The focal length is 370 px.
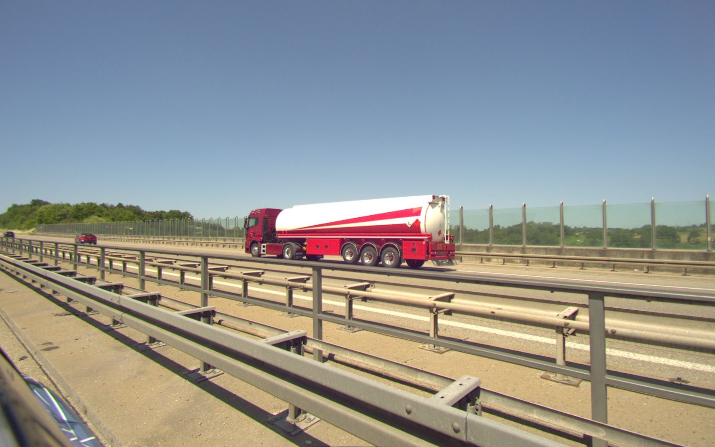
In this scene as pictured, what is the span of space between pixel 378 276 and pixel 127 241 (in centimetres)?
6311

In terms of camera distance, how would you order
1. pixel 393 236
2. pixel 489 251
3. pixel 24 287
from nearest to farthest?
1. pixel 24 287
2. pixel 489 251
3. pixel 393 236

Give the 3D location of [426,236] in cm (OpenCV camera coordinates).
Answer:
(333, 63, 1660)

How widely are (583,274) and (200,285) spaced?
1722 cm

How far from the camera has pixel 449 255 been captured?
15724mm

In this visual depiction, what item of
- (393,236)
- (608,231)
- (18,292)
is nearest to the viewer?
(18,292)

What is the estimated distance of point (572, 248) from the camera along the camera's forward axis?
20266mm

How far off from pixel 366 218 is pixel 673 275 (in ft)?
46.4

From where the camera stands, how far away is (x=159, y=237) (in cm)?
5787

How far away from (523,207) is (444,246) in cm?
885

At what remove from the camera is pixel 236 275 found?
699cm

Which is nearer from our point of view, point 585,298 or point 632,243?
point 585,298

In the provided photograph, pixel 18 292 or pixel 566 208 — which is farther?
pixel 566 208

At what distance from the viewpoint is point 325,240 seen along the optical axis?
20.7m

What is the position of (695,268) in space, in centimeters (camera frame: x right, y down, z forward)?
(1562, 206, 1691)

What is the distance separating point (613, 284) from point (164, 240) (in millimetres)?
56917

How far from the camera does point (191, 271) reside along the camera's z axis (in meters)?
8.10

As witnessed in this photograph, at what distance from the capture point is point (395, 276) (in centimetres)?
1519

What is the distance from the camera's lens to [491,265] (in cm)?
1660

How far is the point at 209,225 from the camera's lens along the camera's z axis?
47.3 meters

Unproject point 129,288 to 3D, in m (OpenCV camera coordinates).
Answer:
(-5.46, 1.57, 9.13)

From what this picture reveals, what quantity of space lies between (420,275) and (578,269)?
992cm

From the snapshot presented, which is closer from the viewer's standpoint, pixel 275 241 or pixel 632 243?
pixel 632 243
